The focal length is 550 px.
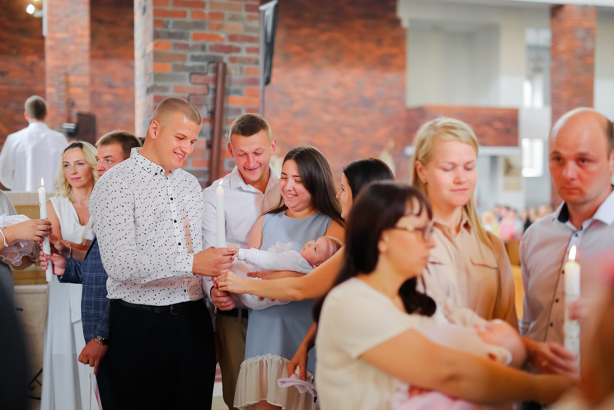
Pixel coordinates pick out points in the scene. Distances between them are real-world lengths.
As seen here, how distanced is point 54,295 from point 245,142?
1.39 meters

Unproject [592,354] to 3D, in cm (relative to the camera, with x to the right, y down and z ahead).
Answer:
(53, 28, 102)

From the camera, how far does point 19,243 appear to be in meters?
2.43

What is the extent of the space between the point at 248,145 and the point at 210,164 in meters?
1.23

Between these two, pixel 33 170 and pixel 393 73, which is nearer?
pixel 33 170

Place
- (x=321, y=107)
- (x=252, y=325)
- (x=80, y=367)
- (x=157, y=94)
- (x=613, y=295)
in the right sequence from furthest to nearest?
(x=321, y=107)
(x=157, y=94)
(x=80, y=367)
(x=252, y=325)
(x=613, y=295)

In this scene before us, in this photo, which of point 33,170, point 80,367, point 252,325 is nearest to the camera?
point 252,325

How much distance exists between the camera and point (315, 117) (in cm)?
1154

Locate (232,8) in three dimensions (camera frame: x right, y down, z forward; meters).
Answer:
(-0.48, -1.27, 3.53)

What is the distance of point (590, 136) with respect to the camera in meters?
1.37

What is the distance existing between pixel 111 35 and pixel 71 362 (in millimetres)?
8836

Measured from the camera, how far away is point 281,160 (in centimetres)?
973

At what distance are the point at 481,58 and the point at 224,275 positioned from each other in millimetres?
12939

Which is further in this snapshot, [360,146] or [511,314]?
[360,146]

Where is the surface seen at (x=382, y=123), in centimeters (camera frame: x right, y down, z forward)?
(165, -178, 1191)

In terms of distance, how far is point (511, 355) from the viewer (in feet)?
4.07

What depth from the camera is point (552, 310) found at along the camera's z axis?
1.50 metres

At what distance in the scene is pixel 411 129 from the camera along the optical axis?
1188 cm

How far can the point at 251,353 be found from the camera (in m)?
2.06

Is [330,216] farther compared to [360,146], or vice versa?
[360,146]

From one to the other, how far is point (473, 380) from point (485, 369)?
3 cm

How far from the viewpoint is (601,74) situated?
13812 mm

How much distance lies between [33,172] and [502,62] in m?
10.8
